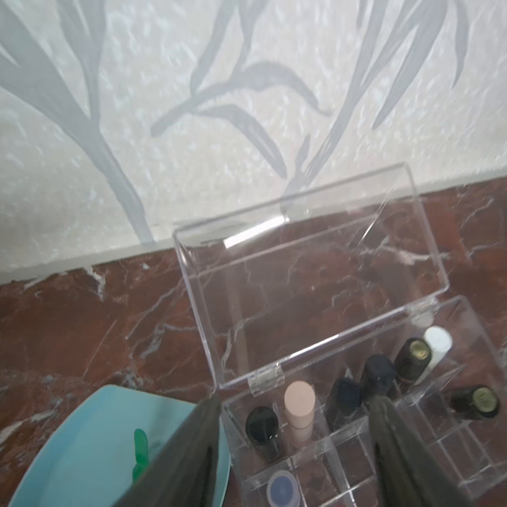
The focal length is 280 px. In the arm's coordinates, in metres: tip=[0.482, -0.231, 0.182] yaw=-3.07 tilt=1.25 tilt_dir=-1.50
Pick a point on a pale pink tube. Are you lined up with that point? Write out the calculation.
Pale pink tube: pixel (299, 410)
Spot straight below the gripper: (294, 467)
Gap right in the picture ~ 0.003 m
Gap up in the picture ~ 0.023 m
Picture right, in the arm's axes = (cos(yaw), sin(yaw)) = (cos(-3.07), sin(-3.07)) = (-0.997, -0.072)
Picture up, in the arm's axes = (-sin(yaw), cos(yaw)) = (0.072, -0.997)
Move = gap right * picture right + gap up * picture up = 0.003 * (-0.997, -0.072) + 0.023 * (0.072, -0.997) = (-0.001, -0.023) m
Goal = tip + move = (0.482, -0.231) + (-0.001, -0.023) = (0.481, -0.254) m
Distance to move = sqrt((-0.001)**2 + (-0.023)**2) = 0.023 m
Lined up (within 0.02 m)? 0.023 >= 0.02, so no
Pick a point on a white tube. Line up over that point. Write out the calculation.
White tube: pixel (437, 346)
Spot straight below the gripper: (294, 467)
Gap right in the picture ~ 0.107 m
Gap up in the picture ~ 0.070 m
Picture right, in the arm's axes = (cos(yaw), sin(yaw)) = (cos(-3.07), sin(-3.07)) = (-0.997, -0.072)
Picture up, in the arm's axes = (-sin(yaw), cos(yaw)) = (0.072, -0.997)
Move = gap right * picture right + gap up * picture up = 0.107 * (-0.997, -0.072) + 0.070 * (0.072, -0.997) = (-0.102, -0.077) m
Goal = tip + move = (0.482, -0.231) + (-0.102, -0.077) = (0.380, -0.308) m
Distance to move = sqrt((-0.102)**2 + (-0.077)**2) = 0.128 m
Lined up already (within 0.02 m)? 0.128 >= 0.02, so no
